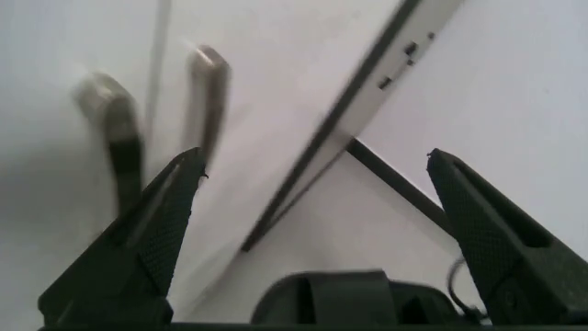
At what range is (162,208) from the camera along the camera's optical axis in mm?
90

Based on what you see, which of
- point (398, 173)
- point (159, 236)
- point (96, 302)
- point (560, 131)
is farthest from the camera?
point (398, 173)

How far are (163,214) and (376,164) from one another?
1.072 meters

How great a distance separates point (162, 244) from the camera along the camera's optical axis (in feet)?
0.291

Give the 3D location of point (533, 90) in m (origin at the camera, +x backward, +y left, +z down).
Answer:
(-0.781, -0.658, -0.209)

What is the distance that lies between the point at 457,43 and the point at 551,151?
0.407m

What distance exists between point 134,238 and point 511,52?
984mm

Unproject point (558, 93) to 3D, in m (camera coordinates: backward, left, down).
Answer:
(-0.756, -0.703, -0.196)

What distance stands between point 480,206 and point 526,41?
2.994 ft

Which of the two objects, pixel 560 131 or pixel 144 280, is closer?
pixel 144 280

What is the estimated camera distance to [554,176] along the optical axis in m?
0.843

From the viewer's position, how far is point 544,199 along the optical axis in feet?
2.903

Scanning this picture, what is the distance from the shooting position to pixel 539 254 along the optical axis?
7.4 centimetres

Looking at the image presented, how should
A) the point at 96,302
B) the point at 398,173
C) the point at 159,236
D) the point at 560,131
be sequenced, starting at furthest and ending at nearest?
the point at 398,173
the point at 560,131
the point at 159,236
the point at 96,302

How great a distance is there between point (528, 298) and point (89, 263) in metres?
0.108

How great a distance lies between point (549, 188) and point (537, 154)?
0.395ft

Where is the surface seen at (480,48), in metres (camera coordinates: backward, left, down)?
(-0.792, -0.520, -0.326)

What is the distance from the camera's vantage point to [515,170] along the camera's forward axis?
88.8cm

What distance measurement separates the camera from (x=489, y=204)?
91 millimetres

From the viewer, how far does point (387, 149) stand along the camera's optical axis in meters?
1.055

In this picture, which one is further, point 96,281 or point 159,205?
point 159,205

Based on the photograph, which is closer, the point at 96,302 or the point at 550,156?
the point at 96,302

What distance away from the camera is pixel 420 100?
0.928m
